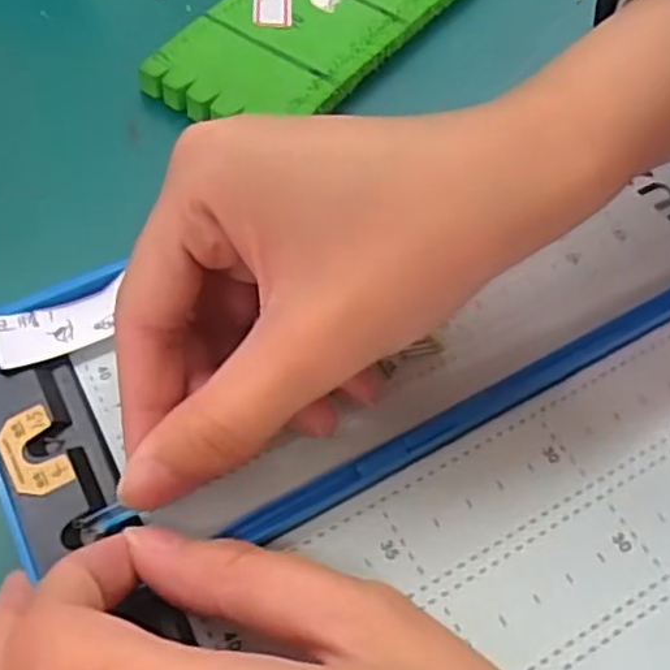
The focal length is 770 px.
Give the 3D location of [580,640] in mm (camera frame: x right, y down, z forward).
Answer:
(56, 69, 193)

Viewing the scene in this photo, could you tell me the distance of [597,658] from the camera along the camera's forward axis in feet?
0.626

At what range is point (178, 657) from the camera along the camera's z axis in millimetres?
134

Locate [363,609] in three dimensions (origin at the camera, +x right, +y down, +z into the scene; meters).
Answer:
(0.005, 0.054, 0.162)

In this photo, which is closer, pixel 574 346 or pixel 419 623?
pixel 419 623

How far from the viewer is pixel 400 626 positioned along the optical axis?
161mm

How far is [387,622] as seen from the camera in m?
0.161

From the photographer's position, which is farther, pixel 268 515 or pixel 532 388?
pixel 532 388

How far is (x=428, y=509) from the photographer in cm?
20.5

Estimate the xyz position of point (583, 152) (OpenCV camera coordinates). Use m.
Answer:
(0.055, -0.041, 0.174)

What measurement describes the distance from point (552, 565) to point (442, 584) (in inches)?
1.10

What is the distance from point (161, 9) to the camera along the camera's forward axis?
1.008ft

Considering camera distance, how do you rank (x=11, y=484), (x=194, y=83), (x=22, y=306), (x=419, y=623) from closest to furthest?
(x=419, y=623) < (x=11, y=484) < (x=22, y=306) < (x=194, y=83)

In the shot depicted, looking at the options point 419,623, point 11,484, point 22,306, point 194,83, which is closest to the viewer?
point 419,623

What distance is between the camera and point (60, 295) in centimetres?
21.9

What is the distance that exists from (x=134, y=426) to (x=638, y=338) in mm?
147

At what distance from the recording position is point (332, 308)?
0.172 meters

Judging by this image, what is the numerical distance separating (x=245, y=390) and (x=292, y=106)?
13.4 cm

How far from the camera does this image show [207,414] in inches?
6.92

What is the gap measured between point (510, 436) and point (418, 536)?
3.9 centimetres

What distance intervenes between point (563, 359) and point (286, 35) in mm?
158

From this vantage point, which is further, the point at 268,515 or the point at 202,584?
the point at 268,515

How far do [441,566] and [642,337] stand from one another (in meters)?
0.093
